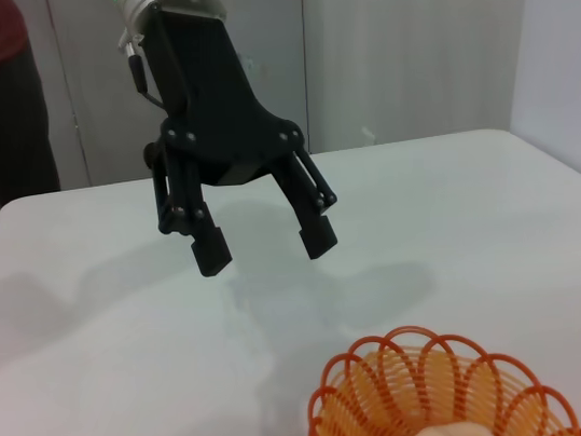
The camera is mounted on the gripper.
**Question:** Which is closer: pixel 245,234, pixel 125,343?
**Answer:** pixel 125,343

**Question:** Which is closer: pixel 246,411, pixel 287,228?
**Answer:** pixel 246,411

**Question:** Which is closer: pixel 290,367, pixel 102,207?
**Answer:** pixel 290,367

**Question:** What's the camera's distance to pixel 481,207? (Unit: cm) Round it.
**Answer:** roughly 66 cm

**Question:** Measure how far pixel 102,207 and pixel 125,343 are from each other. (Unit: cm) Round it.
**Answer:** roughly 23 cm

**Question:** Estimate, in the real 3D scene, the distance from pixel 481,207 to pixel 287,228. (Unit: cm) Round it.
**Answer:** roughly 20 cm

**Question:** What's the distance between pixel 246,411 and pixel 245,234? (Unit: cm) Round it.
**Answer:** roughly 23 cm

